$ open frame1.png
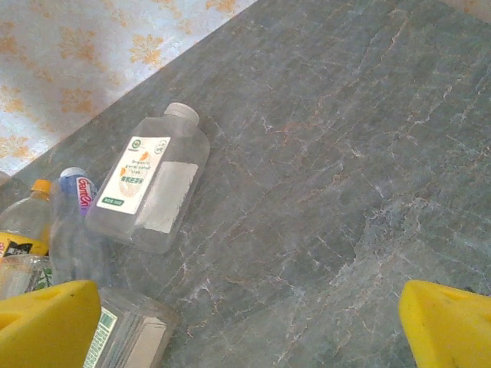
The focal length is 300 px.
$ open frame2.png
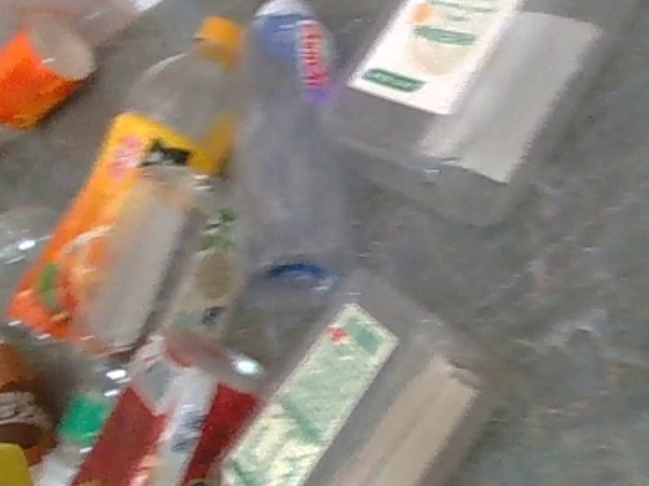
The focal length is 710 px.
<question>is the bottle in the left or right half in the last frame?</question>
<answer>Right</answer>
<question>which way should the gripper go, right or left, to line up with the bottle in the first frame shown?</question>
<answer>Left</answer>
